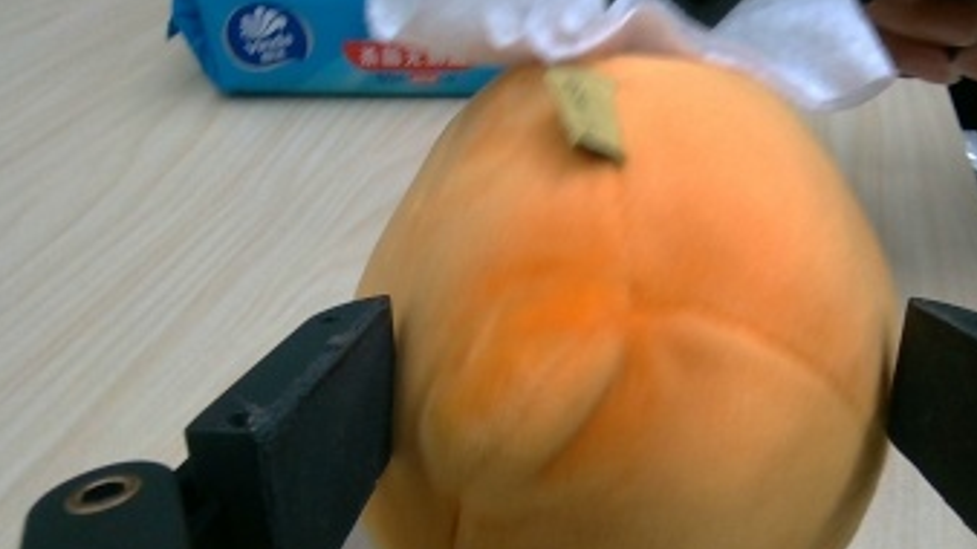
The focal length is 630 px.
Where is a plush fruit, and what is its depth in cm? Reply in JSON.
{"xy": [628, 362], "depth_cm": 7.5}
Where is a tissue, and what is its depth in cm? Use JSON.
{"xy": [614, 10], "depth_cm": 11.1}
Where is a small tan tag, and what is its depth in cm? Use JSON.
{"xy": [585, 111], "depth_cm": 8.1}
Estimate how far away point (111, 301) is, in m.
0.204
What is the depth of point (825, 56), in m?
0.125
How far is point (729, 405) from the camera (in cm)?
7.7
